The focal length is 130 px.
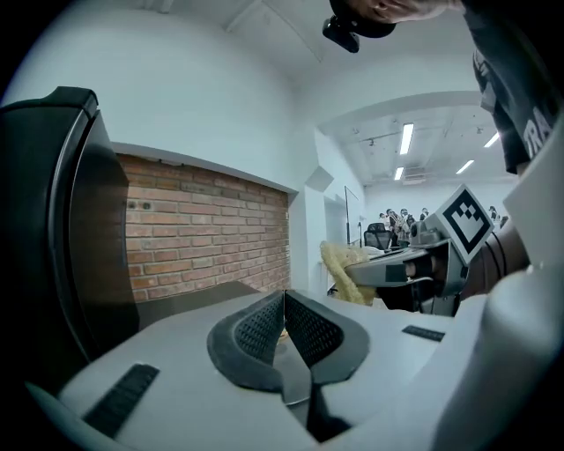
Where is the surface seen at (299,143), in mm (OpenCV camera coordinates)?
(153, -792, 1186)

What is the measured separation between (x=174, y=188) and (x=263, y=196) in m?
0.625

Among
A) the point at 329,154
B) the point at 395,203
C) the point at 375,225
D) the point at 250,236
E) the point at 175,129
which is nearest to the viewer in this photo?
the point at 175,129

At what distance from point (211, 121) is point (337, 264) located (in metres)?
0.867

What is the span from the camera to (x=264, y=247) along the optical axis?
102.1 cm

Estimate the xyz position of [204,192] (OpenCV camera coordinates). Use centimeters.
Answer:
(-45.5, -17.7, 68.3)

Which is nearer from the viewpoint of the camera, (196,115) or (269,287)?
(196,115)

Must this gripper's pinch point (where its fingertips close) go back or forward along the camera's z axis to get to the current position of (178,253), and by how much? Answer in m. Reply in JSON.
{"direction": "forward", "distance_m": 0.449}

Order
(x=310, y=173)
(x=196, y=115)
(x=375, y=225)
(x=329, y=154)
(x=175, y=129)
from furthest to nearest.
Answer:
1. (x=375, y=225)
2. (x=329, y=154)
3. (x=310, y=173)
4. (x=196, y=115)
5. (x=175, y=129)

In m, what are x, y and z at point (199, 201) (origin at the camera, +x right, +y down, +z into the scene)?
(-0.468, -0.124, 0.663)

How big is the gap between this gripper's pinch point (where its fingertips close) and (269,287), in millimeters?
1032

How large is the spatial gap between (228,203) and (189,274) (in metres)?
0.478

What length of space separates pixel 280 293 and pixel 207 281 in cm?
75.5

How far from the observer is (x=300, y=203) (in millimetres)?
1197

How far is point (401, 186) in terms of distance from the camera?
3794 millimetres

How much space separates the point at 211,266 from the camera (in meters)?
0.686

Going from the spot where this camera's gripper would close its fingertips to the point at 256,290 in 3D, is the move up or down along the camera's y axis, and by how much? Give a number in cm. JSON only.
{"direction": "down", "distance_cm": 30.6}

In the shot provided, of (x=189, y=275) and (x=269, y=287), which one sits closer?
(x=189, y=275)

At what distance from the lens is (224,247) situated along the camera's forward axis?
763 millimetres

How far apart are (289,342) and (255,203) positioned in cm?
86.3

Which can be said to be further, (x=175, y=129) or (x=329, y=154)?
(x=329, y=154)

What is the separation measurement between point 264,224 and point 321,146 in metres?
0.930

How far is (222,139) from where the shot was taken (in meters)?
0.627

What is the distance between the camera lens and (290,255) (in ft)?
4.099

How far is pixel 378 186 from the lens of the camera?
4334 mm

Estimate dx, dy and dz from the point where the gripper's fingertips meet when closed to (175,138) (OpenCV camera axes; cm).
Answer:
(-49.1, -43.4, 32.7)

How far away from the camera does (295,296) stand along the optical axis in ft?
0.311
